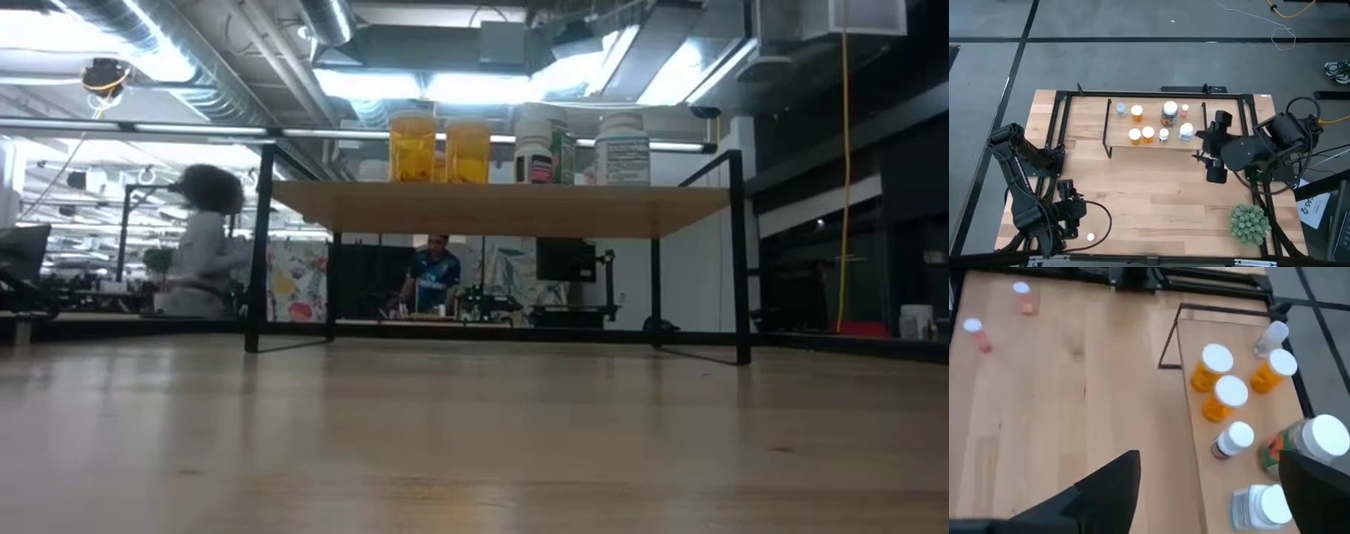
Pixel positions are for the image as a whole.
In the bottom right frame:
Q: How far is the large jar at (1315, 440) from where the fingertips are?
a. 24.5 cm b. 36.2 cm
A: a. 24.5 cm
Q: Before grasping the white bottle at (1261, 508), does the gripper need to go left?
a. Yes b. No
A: b. No
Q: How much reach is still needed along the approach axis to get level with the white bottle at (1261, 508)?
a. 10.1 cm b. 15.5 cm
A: b. 15.5 cm
